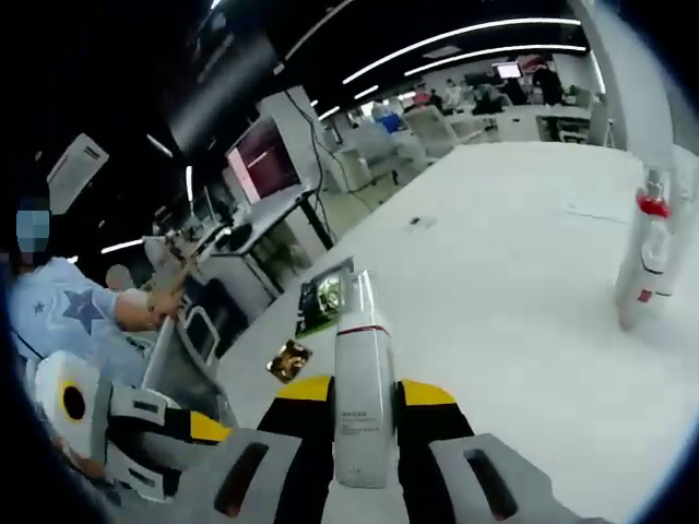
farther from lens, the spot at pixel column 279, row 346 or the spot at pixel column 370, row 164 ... The spot at pixel column 370, row 164.
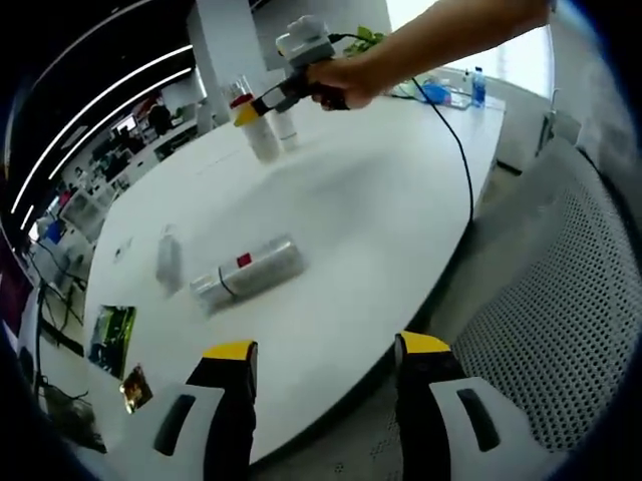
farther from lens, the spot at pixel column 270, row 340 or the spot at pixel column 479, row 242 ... The spot at pixel column 479, row 242.
